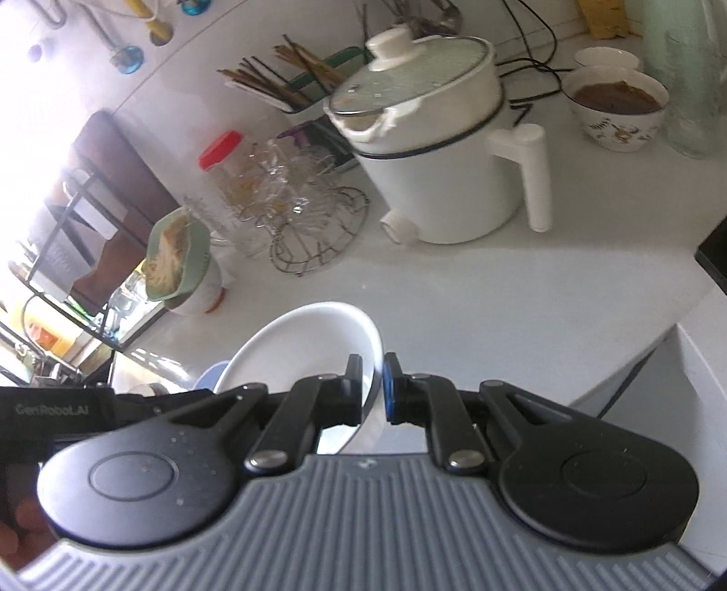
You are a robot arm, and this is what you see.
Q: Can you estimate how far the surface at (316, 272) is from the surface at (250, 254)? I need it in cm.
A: 16.3 centimeters
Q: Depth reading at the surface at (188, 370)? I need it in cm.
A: 46.5 centimeters
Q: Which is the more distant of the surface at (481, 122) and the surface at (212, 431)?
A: the surface at (481, 122)
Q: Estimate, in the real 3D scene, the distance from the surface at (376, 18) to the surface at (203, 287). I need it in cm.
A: 53.0 centimeters
